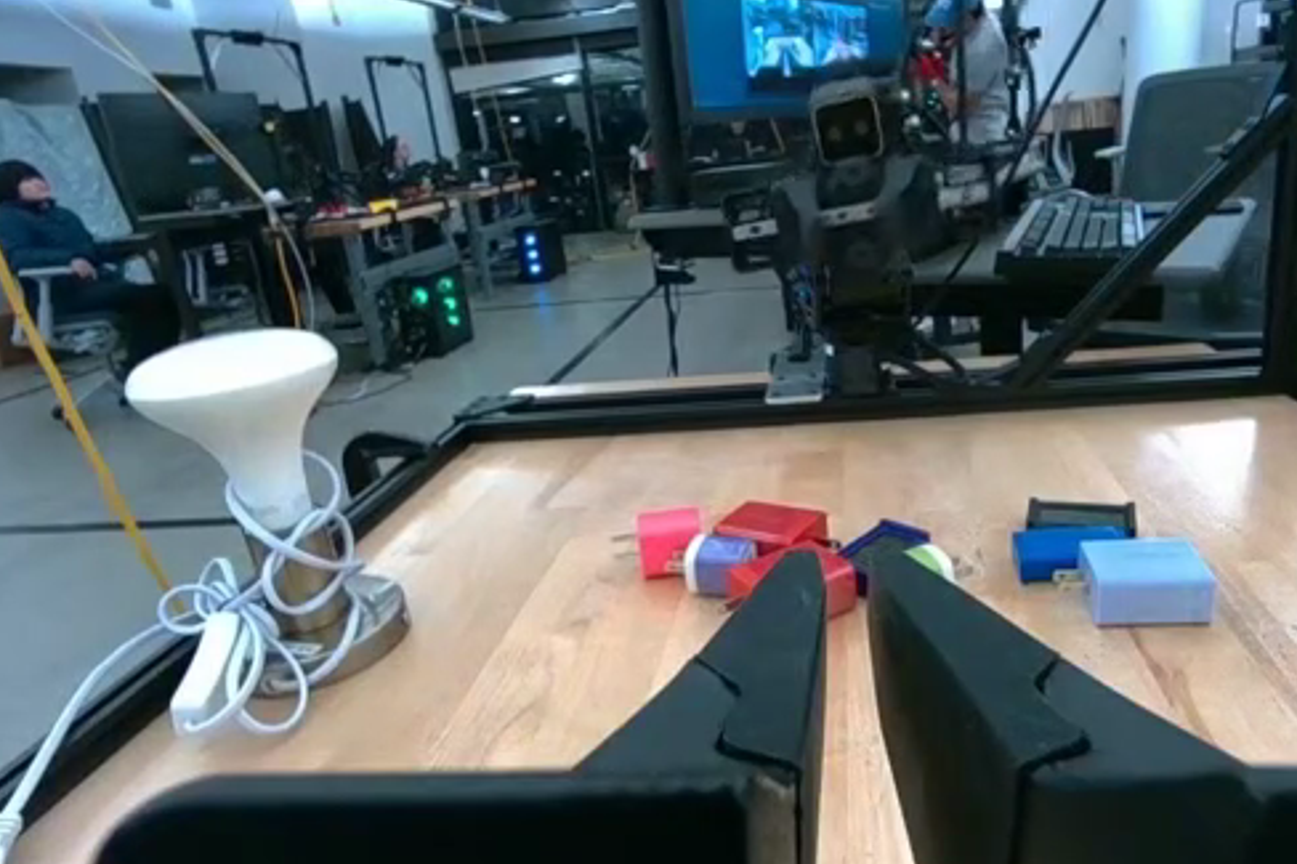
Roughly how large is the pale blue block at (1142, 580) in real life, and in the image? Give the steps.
True span ≈ 6.0 cm
Edges: (1085, 580), (1215, 580)
Span in the image = 1215 - 1085 = 130 px
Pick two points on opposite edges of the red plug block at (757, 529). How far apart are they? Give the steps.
True span ≈ 6.3 cm
Edges: (716, 529), (825, 529)
Span in the image = 825 - 716 = 109 px
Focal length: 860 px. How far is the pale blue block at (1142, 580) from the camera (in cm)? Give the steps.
Depth = focal length * true span / span in the image = 860 * 6.0 / 130 = 39.7 cm
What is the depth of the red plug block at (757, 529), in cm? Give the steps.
Depth = focal length * true span / span in the image = 860 * 6.3 / 109 = 49.7 cm
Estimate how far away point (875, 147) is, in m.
0.575
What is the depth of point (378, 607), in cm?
47.9
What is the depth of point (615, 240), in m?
5.581
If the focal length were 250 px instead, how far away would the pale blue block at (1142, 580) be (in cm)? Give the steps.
Depth = focal length * true span / span in the image = 250 * 6.0 / 130 = 11.5 cm
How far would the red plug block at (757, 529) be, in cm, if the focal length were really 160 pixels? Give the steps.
Depth = focal length * true span / span in the image = 160 * 6.3 / 109 = 9.2 cm
